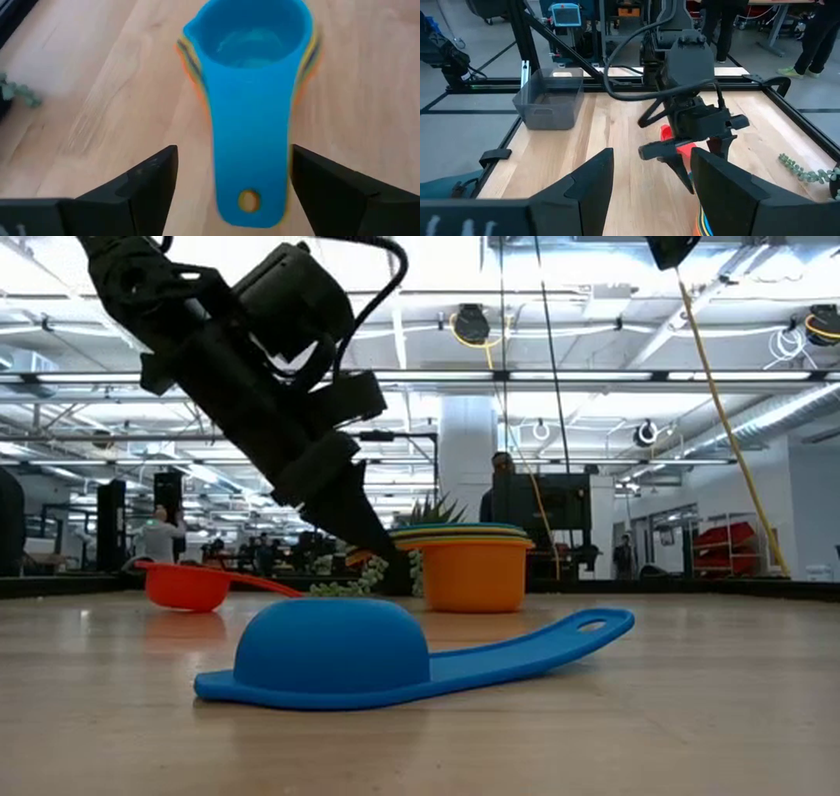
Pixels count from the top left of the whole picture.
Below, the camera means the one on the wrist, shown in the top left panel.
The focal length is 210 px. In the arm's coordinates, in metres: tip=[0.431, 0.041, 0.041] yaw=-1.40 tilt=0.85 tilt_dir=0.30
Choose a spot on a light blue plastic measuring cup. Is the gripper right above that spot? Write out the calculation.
Light blue plastic measuring cup: at (253, 78)
Where the gripper would land: (230, 157)
Offset right in the image: about 0.013 m
Offset up in the image: about 0.029 m
Image right, in the arm's axes = (cos(yaw), sin(yaw)) = (cos(-1.40), sin(-1.40)) = (0.170, -0.985)
Image up, in the arm's axes = (-sin(yaw), cos(yaw)) = (0.985, 0.170)
Move = offset right * image right + offset up * image up = 0.013 * (0.170, -0.985) + 0.029 * (0.985, 0.170) = (0.031, -0.008) m
Target = tip + move = (0.431, 0.041) + (0.031, -0.008) = (0.462, 0.033) m
Length of the move = sqrt(0.031^2 + (-0.008)^2) = 0.032 m
Lined up (within 0.02 m)? 0.032 >= 0.02, so no
